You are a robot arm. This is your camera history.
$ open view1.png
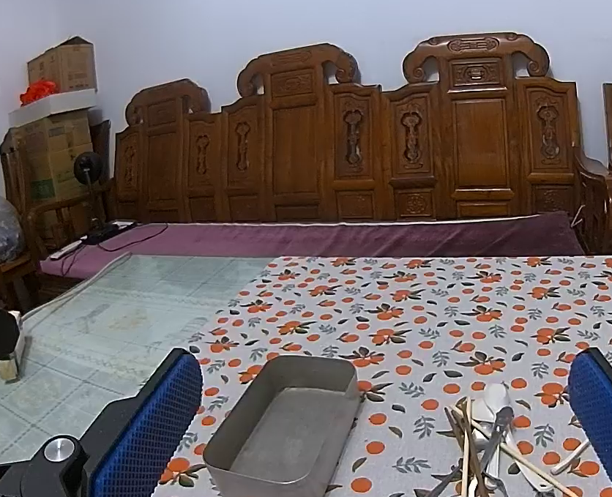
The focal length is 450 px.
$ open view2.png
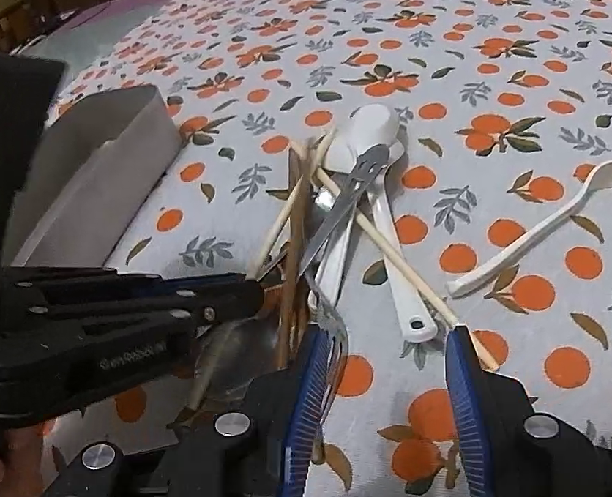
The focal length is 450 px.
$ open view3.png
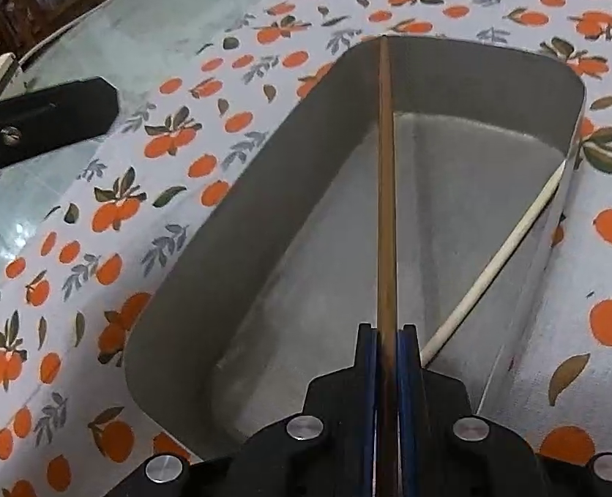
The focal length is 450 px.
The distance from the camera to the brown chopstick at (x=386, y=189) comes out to 0.5 feet.
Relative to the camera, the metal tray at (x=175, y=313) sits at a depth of 0.6 feet.
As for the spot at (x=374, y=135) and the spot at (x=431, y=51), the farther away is the spot at (x=374, y=135).
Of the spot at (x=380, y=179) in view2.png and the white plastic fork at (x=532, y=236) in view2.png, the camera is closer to the white plastic fork at (x=532, y=236) in view2.png.
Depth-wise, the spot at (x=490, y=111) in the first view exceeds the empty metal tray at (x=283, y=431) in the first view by 2.9 feet.
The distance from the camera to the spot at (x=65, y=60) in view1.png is 6.5 feet.
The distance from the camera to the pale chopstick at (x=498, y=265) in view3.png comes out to 0.6 feet.
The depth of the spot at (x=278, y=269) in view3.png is 0.7 feet.
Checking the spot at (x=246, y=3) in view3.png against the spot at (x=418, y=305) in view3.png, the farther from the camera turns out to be the spot at (x=246, y=3) in view3.png.
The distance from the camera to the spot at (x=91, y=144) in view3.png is 1.3 feet.
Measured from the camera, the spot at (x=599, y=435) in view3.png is 0.4 feet away.
